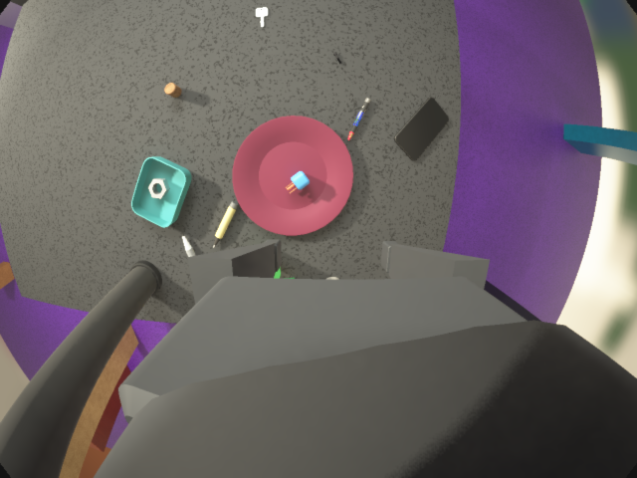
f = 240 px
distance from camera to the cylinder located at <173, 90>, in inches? Approx. 13.5 inches
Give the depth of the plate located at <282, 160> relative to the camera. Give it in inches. Approx. 18.1 inches
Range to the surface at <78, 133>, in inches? Approx. 13.3 inches
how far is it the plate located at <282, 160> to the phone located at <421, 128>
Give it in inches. Approx. 12.6 inches
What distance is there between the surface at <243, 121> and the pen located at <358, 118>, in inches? Approx. 9.2 inches
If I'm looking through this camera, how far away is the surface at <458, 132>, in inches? Approx. 19.7 inches
